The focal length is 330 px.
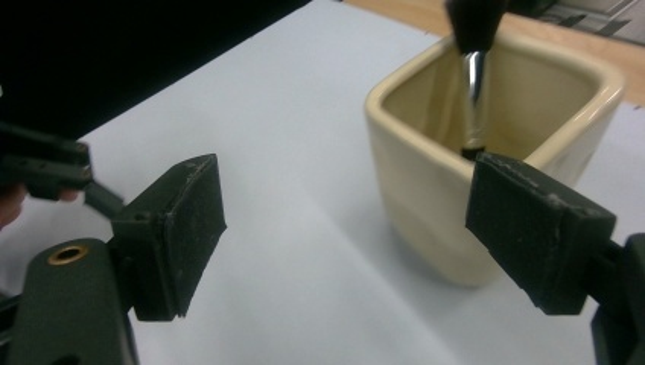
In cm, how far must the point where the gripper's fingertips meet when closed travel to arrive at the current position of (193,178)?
5.1

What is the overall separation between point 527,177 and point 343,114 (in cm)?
24.6

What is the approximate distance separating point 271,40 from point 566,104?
37.3 cm

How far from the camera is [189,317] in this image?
22.9 cm

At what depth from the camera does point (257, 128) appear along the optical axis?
0.34 m

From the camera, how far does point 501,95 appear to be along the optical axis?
17.5 cm

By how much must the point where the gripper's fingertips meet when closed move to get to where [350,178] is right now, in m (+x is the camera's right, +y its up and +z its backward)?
(0.014, 0.009, -0.155)

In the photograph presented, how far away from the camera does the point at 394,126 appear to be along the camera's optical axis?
13.8 centimetres

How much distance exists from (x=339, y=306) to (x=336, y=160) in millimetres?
122

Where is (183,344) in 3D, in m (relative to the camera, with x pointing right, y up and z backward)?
(-0.092, -0.108, -0.218)

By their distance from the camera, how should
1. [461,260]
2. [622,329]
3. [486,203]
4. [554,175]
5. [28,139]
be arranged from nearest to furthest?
1. [622,329]
2. [486,203]
3. [554,175]
4. [461,260]
5. [28,139]

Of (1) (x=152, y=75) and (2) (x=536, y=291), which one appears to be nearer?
(2) (x=536, y=291)

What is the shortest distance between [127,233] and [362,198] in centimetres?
19.9

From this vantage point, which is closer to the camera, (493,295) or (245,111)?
(493,295)

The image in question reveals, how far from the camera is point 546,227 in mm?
71

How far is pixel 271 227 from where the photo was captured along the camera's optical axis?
0.844 feet

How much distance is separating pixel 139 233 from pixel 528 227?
0.281 ft

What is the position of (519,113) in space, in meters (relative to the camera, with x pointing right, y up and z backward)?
(0.103, 0.036, -0.172)

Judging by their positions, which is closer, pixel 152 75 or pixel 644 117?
pixel 644 117

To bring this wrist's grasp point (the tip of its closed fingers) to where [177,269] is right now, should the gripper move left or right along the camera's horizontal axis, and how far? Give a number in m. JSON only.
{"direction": "left", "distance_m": 0.041}

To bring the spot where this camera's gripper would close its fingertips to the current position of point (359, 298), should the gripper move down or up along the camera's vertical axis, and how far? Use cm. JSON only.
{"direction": "down", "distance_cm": 6.7}

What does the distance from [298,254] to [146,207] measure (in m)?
0.17

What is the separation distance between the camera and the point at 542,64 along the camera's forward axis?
14.8cm

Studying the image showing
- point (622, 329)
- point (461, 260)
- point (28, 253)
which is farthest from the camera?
point (28, 253)

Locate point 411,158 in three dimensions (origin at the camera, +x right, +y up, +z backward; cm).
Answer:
(3.7, 1.0, -13.6)

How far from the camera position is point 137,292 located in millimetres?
71

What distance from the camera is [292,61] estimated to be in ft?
1.30
